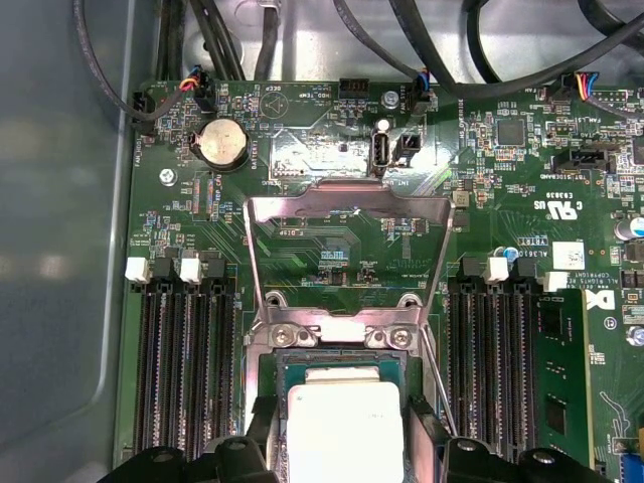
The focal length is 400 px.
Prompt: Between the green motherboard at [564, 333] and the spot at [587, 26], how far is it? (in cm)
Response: Straight line: 15.1cm.

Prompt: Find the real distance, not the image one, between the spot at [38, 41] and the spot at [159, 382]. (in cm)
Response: About 12.4cm.

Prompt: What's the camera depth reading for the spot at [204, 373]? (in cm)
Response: It's 15.9cm away.

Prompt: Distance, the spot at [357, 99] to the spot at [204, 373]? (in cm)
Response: Roughly 13.2cm.

